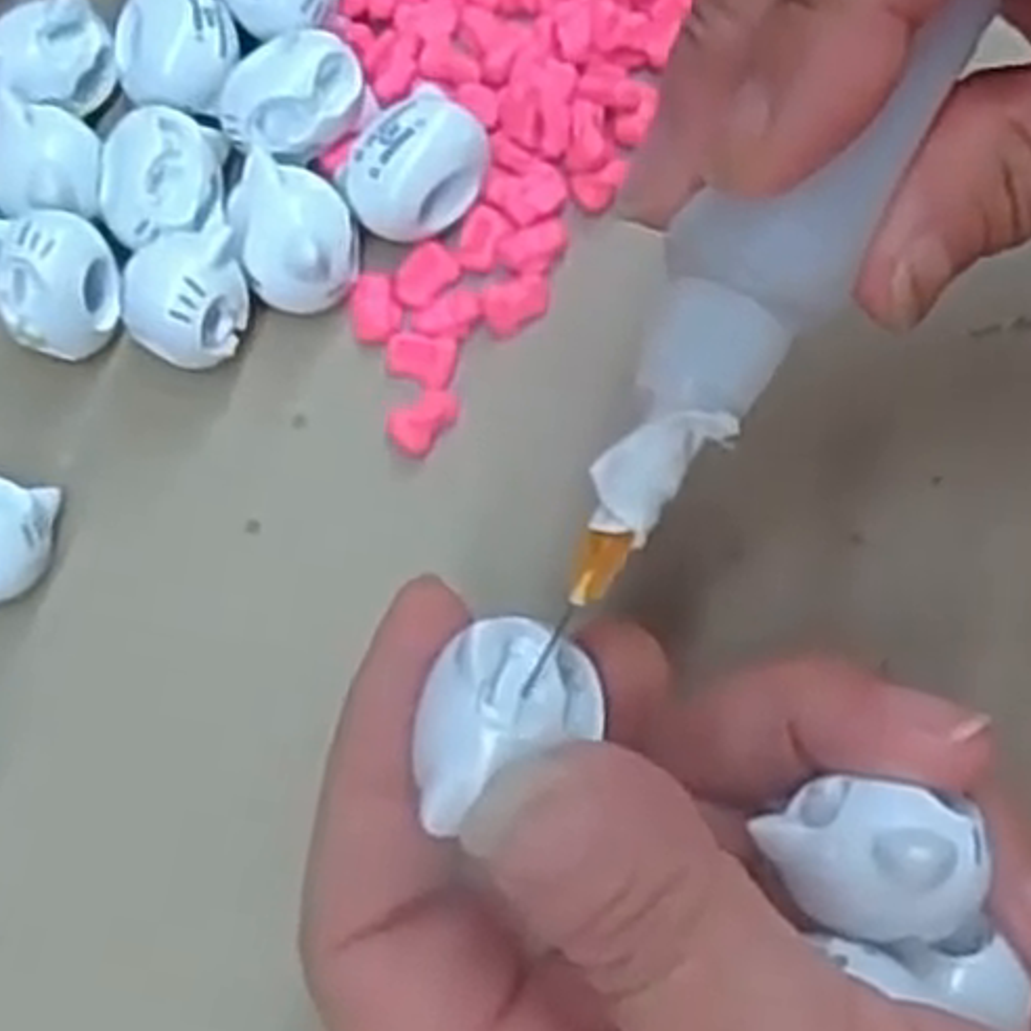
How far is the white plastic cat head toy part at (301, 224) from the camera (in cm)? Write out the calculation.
Endpoints: (293, 164), (293, 315)
Real span ≈ 2.6 cm
Span in pixels = 315 − 164 = 151 px
Focal length ≈ 1640 px
Depth = focal length × real span / span in pixels = 1640 × 2.6 / 151 = 28.2 cm
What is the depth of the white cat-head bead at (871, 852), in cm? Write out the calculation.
Endpoints: (759, 852), (991, 852)
Real span ≈ 2.8 cm
Span in pixels = 991 − 759 = 232 px
Depth = focal length × real span / span in pixels = 1640 × 2.8 / 232 = 19.8 cm
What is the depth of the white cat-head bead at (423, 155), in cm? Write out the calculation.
Endpoints: (474, 116), (362, 228)
Real span ≈ 2.7 cm
Span in pixels = √((474 − 362)² + (228 − 116)²) = 158 px
Depth = focal length × real span / span in pixels = 1640 × 2.7 / 158 = 28.0 cm
